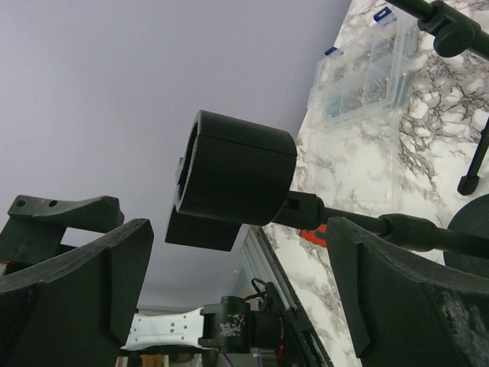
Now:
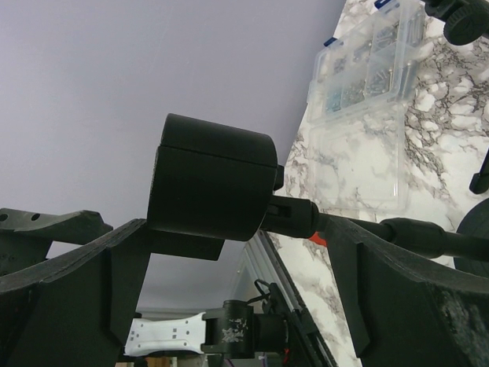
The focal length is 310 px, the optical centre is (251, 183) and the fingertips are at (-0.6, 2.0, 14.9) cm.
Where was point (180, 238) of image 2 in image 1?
[199, 227]
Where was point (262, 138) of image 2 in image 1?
[282, 133]
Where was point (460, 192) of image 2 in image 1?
[449, 194]
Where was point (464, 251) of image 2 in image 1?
[453, 246]
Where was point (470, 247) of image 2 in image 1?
[459, 242]
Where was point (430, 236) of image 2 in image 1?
[423, 230]
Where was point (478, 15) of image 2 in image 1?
[463, 31]
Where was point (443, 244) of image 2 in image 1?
[434, 239]
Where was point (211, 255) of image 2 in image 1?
[224, 245]
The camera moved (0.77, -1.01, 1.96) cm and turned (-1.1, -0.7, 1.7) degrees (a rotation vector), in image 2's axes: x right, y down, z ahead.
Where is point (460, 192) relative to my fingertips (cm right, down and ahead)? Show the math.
Match in image 1: (449, 194)
Lens distortion: small
With the camera's turn undone = (449, 194) rotated by (1.1, 0.7, -1.7) degrees = (454, 182)
Disparity in y = 182 - 192 = -10 px
Pixels from centre = 182 - 183 = -1 px
Depth = (focal length · move down - pixels from centre · move ahead) / disparity = (310 · (-1.01) - (-1) · 1.96) / (-10) = (-313.1 - (-1.96)) / (-10) = -311.14 / (-10) = 31.1 cm
Right of the camera ≈ 21.3 cm
Down from the camera ≈ 0.9 cm
Offset = (right, down, depth) - fingertips = (21.3, 0.9, 31.1) - (-0.6, 2.0, 14.9) = (21.9, -1.1, 16.2) cm
Between the fingers? no
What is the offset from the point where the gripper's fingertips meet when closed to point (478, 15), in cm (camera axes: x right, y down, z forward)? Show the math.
Match in image 1: (463, 31)
Lens distortion: small, but there's too little parallax to triangulate reliably
Depth ≈ 16.7 cm
Right of the camera ≈ 12.4 cm
Down from the camera ≈ -9.2 cm
Offset = (right, down, depth) - fingertips = (12.4, -9.2, 16.7) - (-0.6, 2.0, 14.9) = (13.0, -11.2, 1.8) cm
Between the fingers? no
